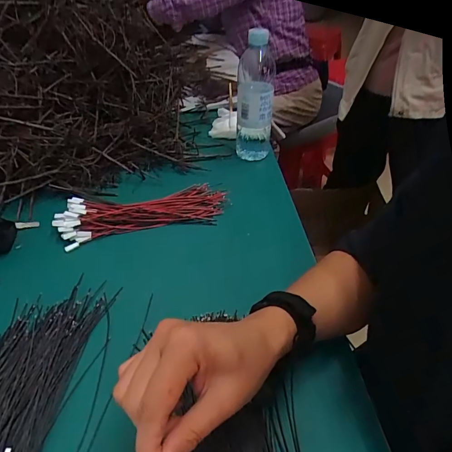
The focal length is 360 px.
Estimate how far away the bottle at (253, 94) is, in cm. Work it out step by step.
Edge pixels: (258, 28), (254, 161)
Real span ≈ 23.8 cm
Span in pixels = √((258 − 254)² + (161 − 28)²) = 133 px
Distance from the camera = focal length × real span / span in pixels = 360 × 23.8 / 133 = 64.4 cm
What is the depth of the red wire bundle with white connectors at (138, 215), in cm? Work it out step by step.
Edge pixels: (56, 229), (225, 193)
Real span ≈ 26.7 cm
Span in pixels = √((225 − 56)² + (229 − 193)²) = 173 px
Distance from the camera = focal length × real span / span in pixels = 360 × 26.7 / 173 = 55.6 cm
